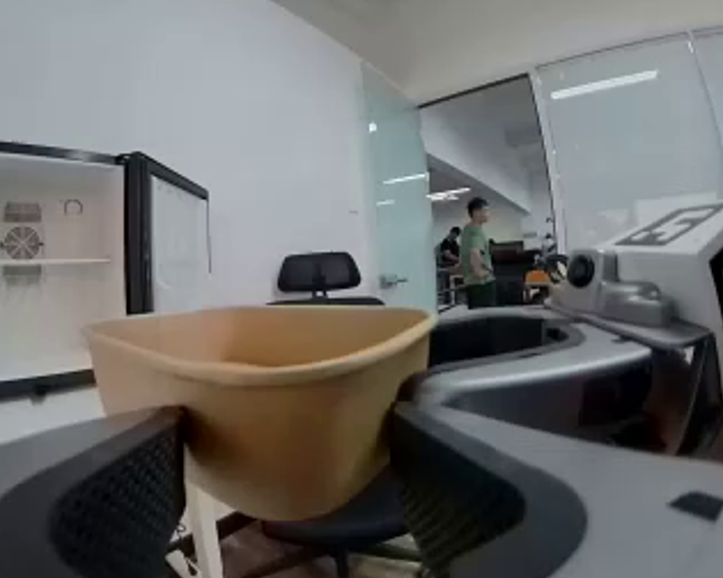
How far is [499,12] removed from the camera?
2.052 meters

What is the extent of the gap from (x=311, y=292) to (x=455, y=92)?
1.931m

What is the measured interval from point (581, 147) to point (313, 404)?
267.1 cm

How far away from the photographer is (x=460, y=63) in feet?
7.498

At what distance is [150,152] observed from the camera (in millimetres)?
916

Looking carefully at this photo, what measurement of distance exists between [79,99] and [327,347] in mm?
1120

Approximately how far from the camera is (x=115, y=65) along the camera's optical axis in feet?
2.559

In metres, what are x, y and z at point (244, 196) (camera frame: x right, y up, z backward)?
(-0.450, 0.362, -1.259)

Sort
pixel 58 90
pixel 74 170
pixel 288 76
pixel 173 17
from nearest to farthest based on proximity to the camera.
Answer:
1. pixel 74 170
2. pixel 58 90
3. pixel 173 17
4. pixel 288 76

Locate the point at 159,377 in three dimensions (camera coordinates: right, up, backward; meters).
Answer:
(-0.055, -0.027, -0.086)

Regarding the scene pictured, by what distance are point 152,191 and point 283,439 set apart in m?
0.718

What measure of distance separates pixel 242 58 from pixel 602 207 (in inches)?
91.02

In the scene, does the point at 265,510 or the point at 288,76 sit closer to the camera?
the point at 265,510

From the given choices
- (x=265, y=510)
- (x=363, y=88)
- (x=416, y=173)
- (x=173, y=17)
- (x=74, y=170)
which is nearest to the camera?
(x=265, y=510)

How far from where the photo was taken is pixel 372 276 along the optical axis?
203.0 cm

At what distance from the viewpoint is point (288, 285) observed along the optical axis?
145.1cm

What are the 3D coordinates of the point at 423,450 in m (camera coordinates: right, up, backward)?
(0.016, -0.039, -0.083)

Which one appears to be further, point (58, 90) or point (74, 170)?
point (58, 90)

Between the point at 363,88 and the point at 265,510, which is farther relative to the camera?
the point at 363,88

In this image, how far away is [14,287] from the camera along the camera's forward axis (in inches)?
21.35

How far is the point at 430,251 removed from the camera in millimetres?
2666

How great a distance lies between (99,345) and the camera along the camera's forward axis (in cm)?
9.3

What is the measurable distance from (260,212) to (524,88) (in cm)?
237.9
